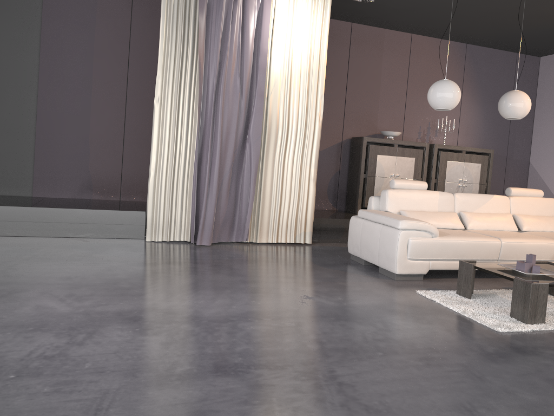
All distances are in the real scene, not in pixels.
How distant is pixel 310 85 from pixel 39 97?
10.5ft

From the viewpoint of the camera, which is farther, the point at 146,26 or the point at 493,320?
the point at 146,26

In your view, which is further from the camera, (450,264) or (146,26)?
(146,26)

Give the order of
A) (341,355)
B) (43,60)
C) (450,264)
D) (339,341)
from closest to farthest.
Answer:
(341,355), (339,341), (450,264), (43,60)

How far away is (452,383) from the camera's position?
2.19 m

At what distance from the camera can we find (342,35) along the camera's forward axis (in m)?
6.82

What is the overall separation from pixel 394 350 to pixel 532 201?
369 centimetres

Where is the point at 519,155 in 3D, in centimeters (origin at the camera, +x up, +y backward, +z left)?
(48, -796, -402)

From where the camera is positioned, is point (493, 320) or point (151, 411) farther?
point (493, 320)

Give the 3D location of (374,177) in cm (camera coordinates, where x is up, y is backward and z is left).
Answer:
(10, -667, -136)

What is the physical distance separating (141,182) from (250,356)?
419 cm

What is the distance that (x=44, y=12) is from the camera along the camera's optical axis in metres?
5.62

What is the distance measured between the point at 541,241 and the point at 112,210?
14.1 feet

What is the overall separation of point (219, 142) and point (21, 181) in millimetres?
2566

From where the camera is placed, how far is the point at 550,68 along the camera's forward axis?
774 centimetres

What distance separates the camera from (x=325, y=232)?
584cm

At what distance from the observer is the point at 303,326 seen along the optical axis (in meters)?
2.79

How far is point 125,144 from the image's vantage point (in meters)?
6.01

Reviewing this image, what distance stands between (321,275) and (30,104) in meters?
4.03

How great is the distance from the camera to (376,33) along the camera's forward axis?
22.9ft

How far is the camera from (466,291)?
3689 mm

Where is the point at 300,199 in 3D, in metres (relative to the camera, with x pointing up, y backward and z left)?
(-0.18, -5.56, -0.27)

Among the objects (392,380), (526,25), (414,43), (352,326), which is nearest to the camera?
(392,380)
